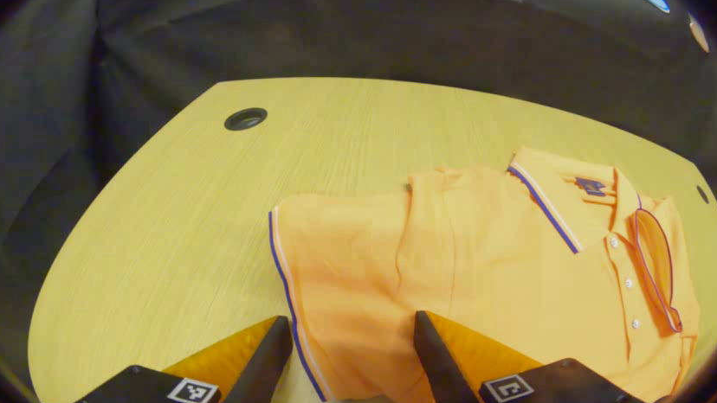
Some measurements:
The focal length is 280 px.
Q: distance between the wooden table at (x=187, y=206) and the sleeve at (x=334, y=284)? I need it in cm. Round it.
16 cm
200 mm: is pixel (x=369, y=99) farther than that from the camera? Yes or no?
yes
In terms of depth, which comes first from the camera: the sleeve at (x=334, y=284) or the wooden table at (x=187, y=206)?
the sleeve
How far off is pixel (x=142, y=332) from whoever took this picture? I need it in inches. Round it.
5 in
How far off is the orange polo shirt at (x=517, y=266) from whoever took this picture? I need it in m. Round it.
0.17 m
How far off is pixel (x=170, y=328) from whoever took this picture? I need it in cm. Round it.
14 cm
